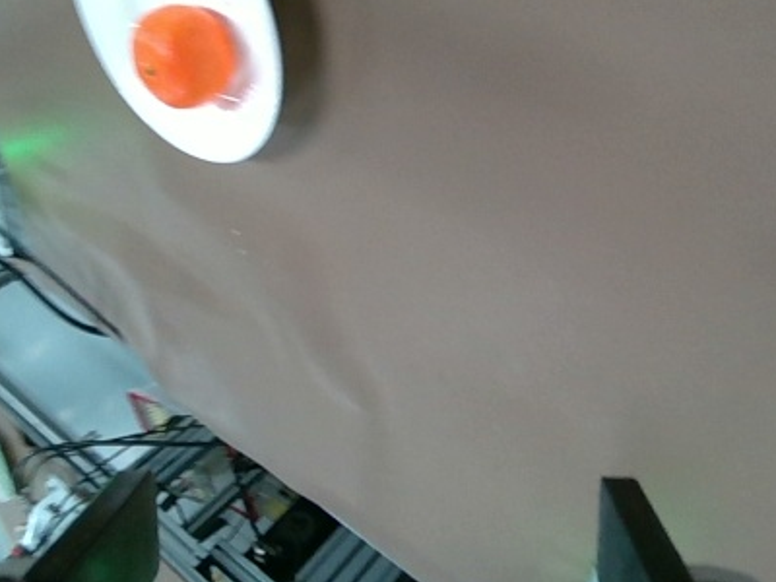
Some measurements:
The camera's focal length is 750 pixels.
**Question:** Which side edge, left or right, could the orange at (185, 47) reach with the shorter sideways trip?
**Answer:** left

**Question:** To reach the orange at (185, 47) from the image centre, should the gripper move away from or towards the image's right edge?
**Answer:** away from

